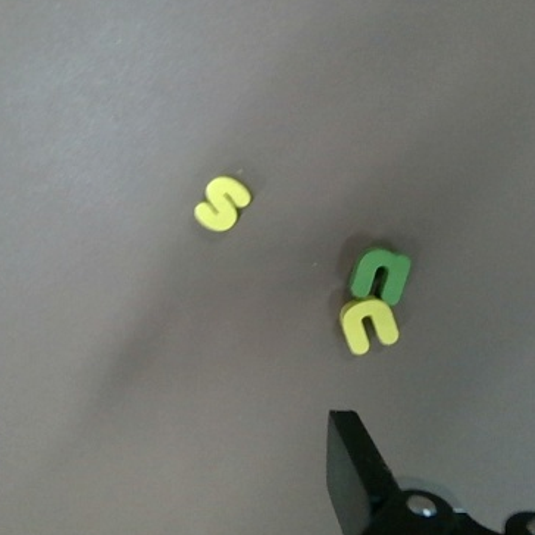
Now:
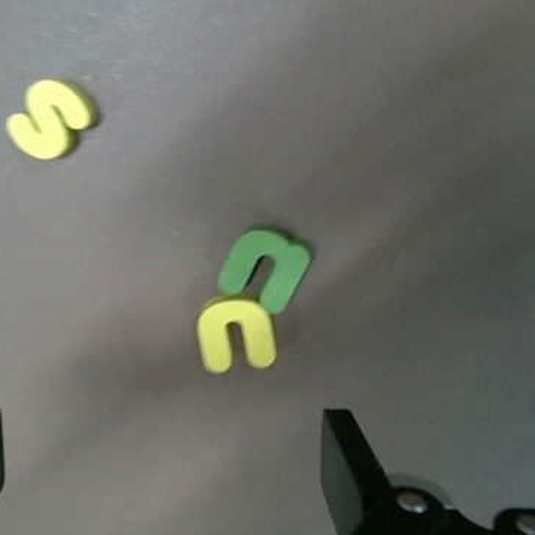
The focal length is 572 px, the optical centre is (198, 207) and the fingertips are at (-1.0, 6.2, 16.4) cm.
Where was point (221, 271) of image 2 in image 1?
[352, 283]
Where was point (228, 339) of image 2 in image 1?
[364, 329]
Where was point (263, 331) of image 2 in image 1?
[388, 319]
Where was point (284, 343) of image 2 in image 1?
[402, 323]
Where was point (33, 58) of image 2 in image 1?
[209, 163]
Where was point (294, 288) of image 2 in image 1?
[404, 285]
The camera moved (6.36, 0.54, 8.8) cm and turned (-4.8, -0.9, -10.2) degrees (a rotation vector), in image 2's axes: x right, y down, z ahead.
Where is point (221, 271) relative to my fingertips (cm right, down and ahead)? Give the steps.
In image 1: (352, 283)
Lens distortion: small
Corrected for the turn = (352, 283) rotated by (4.8, 0.9, 10.2) degrees = (349, 262)
Parallax in x = 349 − 221 = 128 px
Pixels from centre = 349 − 198 = 151 px
Depth = (focal length × move right − pixels from centre × move ahead) / parallax = (572 × 6.36 − 151 × 8.8) / 128 = (3637.92 − 1328.8) / 128 = 2309.12 / 128 = 18.0 cm
Right of the camera = (x − centre x) × depth / focal length = (221 − 198) × 18.0 / 572 = 0.7 cm
Down from the camera = (y − centre y) × depth / focal length = (271 − 207) × 18.0 / 572 = 2.0 cm
Offset = (right, down, depth) − fingertips = (0.7, 2.0, 18.0) − (-1.0, 6.2, 16.4) = (1.7, -4.2, 1.6) cm
Is that point where the fingertips would close? no
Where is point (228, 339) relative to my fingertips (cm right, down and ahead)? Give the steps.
In image 1: (364, 329)
Lens distortion: small
Corrected for the turn = (364, 329) rotated by (4.8, 0.9, 10.2) degrees = (351, 308)
Parallax in x = 351 − 228 = 123 px
Pixels from centre = 351 − 198 = 153 px
Depth = (focal length × move right − pixels from centre × move ahead) / parallax = (572 × 6.36 − 153 × 8.8) / 123 = (3637.92 − 1346.4) / 123 = 2291.52 / 123 = 18.6 cm
Right of the camera = (x − centre x) × depth / focal length = (228 − 198) × 18.6 / 572 = 1.0 cm
Down from the camera = (y − centre y) × depth / focal length = (339 − 207) × 18.6 / 572 = 4.3 cm
Offset = (right, down, depth) − fingertips = (1.0, 4.3, 18.6) − (-1.0, 6.2, 16.4) = (2.0, -1.9, 2.2) cm
Is that point where the fingertips would close? no
